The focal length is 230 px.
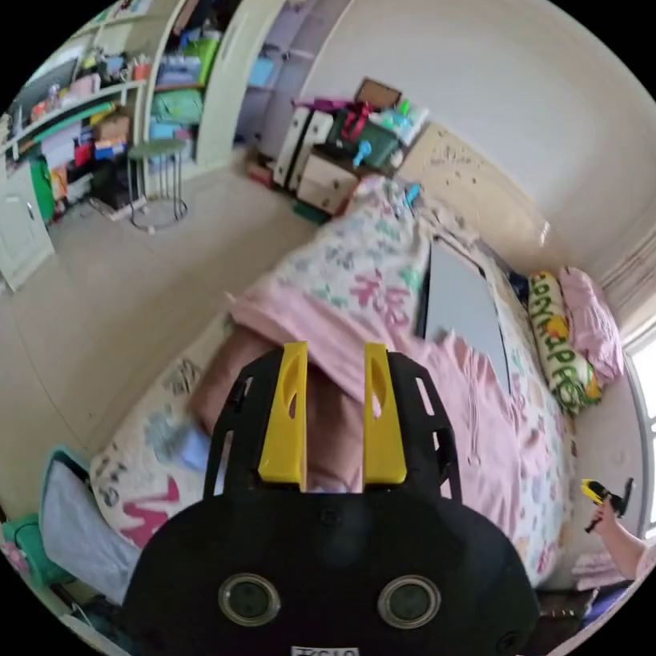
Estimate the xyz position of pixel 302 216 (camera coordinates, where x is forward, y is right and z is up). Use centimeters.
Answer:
(139.7, -17.4, 73.8)

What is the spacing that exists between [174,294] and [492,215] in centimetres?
195.4

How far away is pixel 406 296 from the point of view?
2.042ft

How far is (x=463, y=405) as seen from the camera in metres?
0.449

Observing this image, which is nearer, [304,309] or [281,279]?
[304,309]

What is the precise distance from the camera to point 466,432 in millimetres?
412

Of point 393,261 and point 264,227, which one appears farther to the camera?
point 264,227

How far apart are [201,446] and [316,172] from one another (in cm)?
145.2

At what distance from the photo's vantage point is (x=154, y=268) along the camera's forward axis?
32.96 inches

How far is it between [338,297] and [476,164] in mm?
1534

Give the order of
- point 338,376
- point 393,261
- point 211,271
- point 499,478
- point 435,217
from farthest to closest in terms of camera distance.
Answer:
point 435,217 → point 211,271 → point 393,261 → point 499,478 → point 338,376

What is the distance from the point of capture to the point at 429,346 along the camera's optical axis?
1.641ft

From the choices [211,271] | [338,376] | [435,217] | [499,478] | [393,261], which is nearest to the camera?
[338,376]

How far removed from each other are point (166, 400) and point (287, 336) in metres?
0.208

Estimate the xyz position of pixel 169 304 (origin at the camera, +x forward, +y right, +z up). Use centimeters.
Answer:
(78.7, -64.4, 10.1)

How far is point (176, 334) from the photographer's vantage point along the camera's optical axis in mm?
742

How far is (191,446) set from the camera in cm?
22.8

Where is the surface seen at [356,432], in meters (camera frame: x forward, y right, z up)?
(0.255, 0.035, -0.127)

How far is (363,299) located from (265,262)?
0.714m

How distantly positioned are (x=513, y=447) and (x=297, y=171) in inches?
72.18

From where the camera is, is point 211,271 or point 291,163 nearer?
point 211,271

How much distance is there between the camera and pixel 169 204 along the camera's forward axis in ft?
3.521

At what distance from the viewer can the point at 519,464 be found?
0.424 metres
